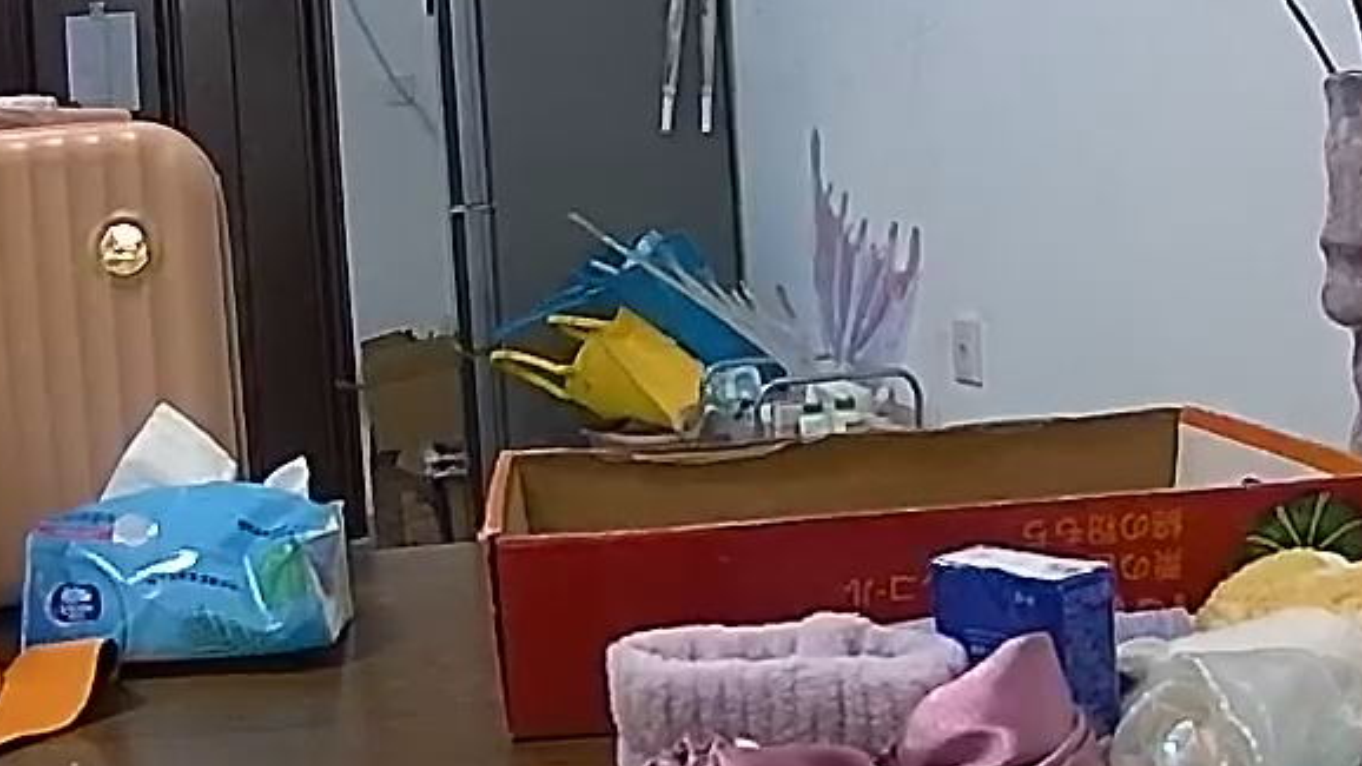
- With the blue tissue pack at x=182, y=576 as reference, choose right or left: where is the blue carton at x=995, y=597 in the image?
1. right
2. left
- 1
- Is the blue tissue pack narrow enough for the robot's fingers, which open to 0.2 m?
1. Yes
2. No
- 1
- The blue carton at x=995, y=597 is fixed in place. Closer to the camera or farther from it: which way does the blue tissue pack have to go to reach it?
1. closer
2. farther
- 1
